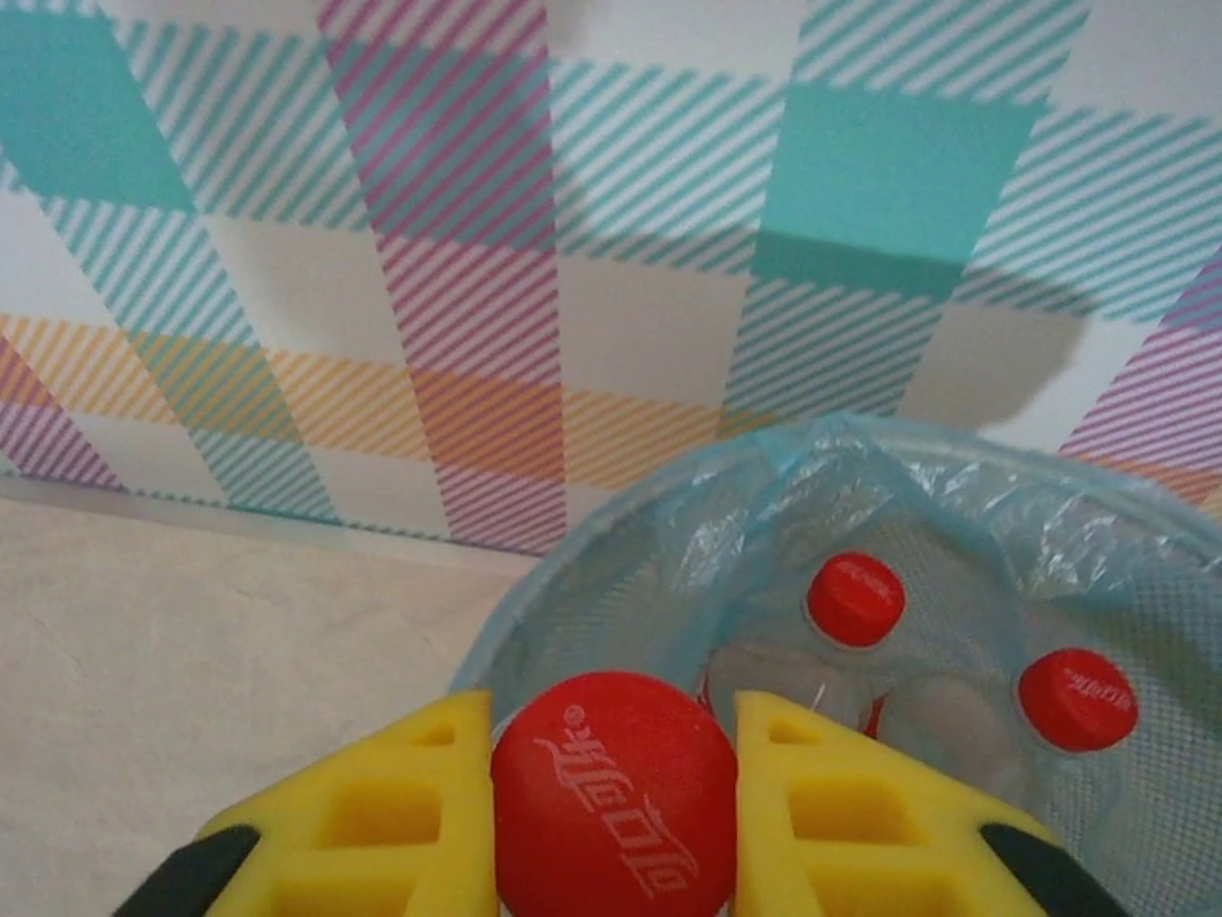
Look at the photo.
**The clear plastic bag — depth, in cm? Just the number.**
24.8

